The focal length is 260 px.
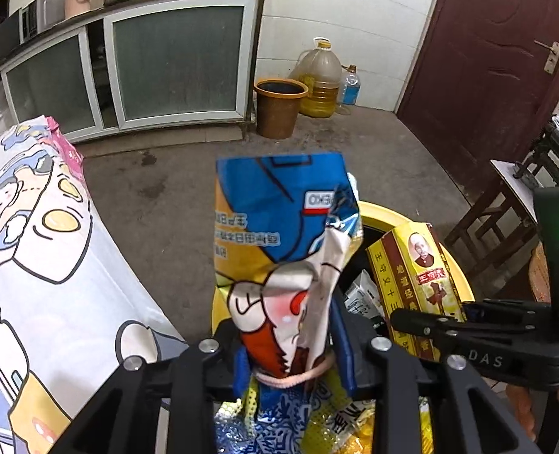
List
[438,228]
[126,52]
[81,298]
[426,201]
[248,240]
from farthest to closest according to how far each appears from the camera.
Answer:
1. [426,201]
2. [438,228]
3. [126,52]
4. [81,298]
5. [248,240]

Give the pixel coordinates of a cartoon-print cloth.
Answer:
(46,267)

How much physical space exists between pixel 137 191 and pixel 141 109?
0.386 meters

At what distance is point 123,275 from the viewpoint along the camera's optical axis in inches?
8.90

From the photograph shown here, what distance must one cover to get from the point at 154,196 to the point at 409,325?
38.45 inches

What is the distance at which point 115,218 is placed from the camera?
82.5 cm

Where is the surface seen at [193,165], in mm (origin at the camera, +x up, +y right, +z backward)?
(266, -378, -1045)

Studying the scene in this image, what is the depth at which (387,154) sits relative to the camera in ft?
4.240

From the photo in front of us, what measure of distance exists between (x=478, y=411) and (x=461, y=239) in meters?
1.165

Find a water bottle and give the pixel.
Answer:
(350, 89)

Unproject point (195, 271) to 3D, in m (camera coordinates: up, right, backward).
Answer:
(-0.135, -0.258, -0.740)

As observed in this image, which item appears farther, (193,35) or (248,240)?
(193,35)

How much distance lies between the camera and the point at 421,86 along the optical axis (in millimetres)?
1363

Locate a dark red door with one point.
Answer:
(498,60)

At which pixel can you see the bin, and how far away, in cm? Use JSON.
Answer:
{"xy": [378, 213], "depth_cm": 28.4}

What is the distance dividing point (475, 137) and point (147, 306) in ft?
5.084

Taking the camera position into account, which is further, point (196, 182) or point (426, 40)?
point (426, 40)

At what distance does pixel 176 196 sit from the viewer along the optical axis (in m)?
0.926

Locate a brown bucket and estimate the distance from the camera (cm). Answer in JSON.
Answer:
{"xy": [280, 106], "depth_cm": 108.8}

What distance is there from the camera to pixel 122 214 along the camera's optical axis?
842mm

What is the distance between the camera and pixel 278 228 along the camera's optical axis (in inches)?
2.80

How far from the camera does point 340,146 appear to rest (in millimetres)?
1269

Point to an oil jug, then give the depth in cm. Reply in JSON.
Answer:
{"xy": [322, 81], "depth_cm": 130.1}
